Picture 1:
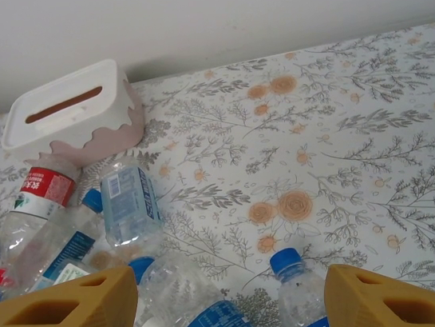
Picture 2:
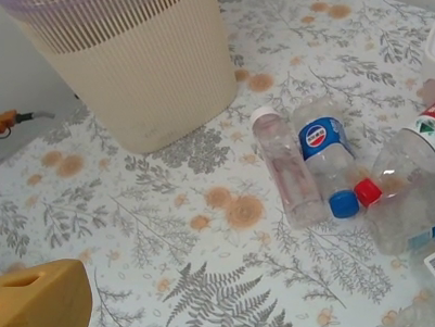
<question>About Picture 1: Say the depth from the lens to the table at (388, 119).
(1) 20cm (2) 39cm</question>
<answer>(2)</answer>
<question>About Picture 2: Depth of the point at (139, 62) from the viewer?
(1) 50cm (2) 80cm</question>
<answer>(1)</answer>
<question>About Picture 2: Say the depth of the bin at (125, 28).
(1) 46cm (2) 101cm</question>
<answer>(1)</answer>
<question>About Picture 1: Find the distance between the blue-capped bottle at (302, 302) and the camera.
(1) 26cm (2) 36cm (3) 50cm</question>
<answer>(1)</answer>
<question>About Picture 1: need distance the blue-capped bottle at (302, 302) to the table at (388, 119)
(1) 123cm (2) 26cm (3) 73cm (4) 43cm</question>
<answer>(2)</answer>
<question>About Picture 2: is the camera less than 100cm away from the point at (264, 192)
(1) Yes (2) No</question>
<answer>(1)</answer>
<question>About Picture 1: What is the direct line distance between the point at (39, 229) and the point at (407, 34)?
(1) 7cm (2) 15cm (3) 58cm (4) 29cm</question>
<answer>(3)</answer>
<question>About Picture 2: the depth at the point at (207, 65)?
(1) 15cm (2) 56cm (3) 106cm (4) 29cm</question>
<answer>(2)</answer>
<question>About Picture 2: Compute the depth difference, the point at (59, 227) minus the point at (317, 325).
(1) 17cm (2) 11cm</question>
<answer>(1)</answer>
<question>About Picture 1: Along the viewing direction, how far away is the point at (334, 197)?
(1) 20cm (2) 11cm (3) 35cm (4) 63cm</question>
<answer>(3)</answer>
